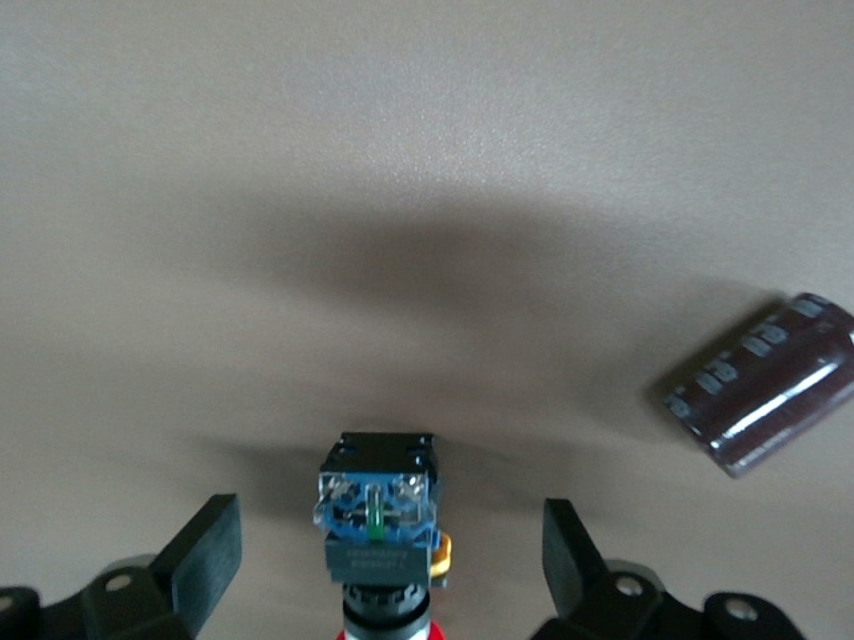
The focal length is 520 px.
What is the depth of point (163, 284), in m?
0.172
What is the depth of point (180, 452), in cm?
18.5
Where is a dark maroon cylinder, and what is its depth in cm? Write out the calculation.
Position in the image: (763, 387)
Edge pixels: (735, 328), (806, 429)
Size in the image = sqrt((806 - 735)^2 + (429 - 328)^2) = 123 px
Physical size ≈ 3.4 cm
Depth = focal length * physical size / size in the image = 520 * 3.4 / 123 = 14.4 cm
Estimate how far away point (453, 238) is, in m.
0.162
